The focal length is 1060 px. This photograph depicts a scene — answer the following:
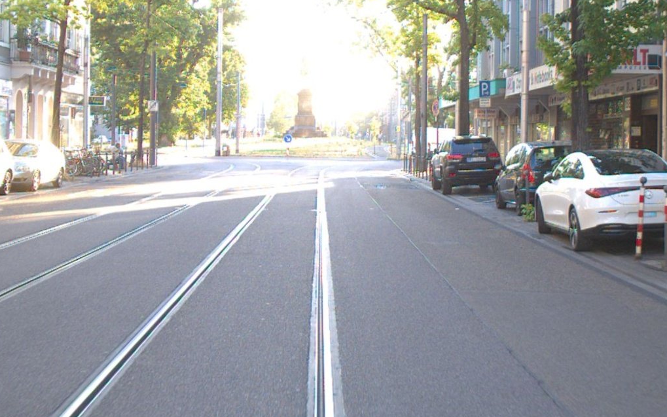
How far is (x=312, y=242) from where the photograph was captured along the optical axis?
16348mm

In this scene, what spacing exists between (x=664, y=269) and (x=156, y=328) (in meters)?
7.63

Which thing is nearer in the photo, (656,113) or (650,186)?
(650,186)

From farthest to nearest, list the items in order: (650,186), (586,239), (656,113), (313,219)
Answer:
(656,113) > (313,219) > (586,239) > (650,186)

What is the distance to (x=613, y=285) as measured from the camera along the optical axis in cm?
1203

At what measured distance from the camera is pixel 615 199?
1558cm

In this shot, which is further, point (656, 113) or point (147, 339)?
point (656, 113)

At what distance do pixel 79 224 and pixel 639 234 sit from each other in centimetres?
998

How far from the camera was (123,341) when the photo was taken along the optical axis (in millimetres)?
8146

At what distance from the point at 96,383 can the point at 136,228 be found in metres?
11.8

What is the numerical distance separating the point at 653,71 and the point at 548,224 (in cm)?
1151

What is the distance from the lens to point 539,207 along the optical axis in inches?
772

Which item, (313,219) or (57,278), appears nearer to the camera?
(57,278)

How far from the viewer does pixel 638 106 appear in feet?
104

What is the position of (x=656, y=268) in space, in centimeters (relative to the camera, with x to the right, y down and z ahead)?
(425, 75, 1397)

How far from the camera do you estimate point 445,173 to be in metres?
33.8

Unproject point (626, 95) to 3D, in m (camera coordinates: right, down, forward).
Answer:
(9.00, -3.32, 32.29)

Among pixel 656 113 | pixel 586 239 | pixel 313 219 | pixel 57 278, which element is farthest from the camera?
pixel 656 113

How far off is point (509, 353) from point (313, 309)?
2.51m

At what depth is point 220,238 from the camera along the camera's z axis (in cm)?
1678

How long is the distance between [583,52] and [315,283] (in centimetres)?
1039

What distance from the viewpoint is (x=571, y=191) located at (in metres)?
16.7

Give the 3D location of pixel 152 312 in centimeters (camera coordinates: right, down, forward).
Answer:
(-163, 89, 958)
